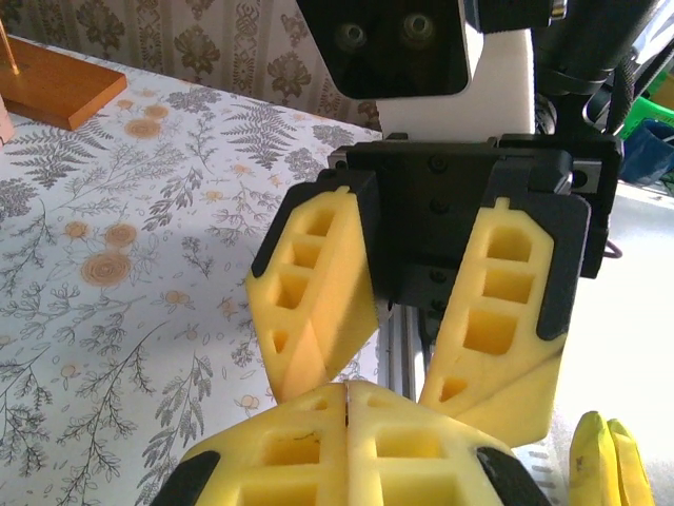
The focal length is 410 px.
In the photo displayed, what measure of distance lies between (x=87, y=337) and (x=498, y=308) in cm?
33.1

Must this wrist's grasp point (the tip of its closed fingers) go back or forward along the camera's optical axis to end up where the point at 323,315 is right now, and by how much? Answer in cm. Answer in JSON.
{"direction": "forward", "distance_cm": 2.1}

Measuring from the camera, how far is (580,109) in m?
0.180

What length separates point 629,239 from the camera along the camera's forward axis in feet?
2.009

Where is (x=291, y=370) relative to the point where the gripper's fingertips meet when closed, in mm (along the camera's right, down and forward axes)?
(-14, -5, 8)

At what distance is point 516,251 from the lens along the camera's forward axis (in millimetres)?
106

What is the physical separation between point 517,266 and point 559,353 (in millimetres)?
23

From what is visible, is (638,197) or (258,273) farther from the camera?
(638,197)

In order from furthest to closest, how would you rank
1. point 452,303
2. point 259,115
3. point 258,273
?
point 259,115 → point 258,273 → point 452,303

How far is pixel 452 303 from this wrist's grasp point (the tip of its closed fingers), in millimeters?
34

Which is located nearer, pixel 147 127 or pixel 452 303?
pixel 452 303

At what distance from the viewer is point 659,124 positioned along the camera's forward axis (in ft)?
2.348

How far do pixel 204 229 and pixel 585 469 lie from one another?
392 millimetres

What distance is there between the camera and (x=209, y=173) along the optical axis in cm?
47.6

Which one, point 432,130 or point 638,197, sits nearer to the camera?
point 432,130

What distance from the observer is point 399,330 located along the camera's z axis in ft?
1.321

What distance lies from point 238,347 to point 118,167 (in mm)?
256

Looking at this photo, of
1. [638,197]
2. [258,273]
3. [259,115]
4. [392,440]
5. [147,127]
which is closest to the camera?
[392,440]

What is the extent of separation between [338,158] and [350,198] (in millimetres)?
34

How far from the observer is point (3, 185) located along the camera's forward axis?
0.395 m

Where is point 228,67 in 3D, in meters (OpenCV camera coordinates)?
(-0.174, -0.286, 0.630)

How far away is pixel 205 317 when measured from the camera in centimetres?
35.6

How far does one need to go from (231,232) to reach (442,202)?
0.325 metres

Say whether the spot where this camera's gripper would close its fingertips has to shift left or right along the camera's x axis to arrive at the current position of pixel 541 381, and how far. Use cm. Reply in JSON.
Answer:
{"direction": "right", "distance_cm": 4.0}

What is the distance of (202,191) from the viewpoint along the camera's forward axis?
0.454 meters

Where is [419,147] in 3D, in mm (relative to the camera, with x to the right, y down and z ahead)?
(26, -35, 135)

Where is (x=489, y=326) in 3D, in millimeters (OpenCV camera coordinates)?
(34, 17, 94)
